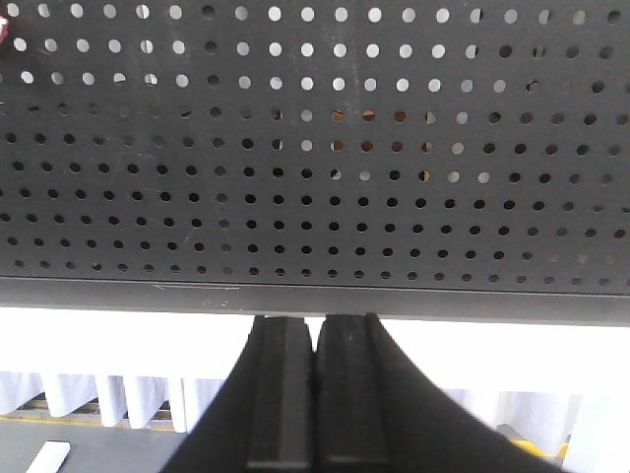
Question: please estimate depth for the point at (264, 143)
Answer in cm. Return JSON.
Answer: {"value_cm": 26.1}

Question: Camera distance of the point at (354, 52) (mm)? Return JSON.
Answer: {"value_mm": 241}

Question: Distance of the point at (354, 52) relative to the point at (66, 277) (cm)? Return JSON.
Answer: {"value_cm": 21.7}

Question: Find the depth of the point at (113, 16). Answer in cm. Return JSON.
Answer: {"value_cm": 23.9}

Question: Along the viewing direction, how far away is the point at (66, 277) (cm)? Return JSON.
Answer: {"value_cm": 30.1}

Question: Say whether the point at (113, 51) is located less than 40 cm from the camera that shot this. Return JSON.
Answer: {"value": true}

